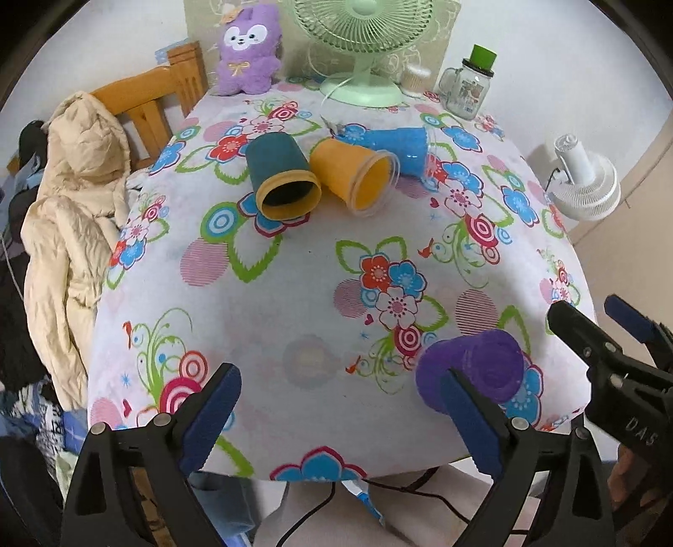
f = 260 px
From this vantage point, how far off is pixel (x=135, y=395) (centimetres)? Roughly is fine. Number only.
18
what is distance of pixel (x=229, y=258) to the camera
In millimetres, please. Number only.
247
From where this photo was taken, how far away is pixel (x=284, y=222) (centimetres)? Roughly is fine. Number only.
27
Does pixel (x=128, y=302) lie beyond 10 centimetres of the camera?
yes
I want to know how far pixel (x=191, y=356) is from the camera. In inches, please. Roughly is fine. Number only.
8
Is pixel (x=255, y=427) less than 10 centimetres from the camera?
no
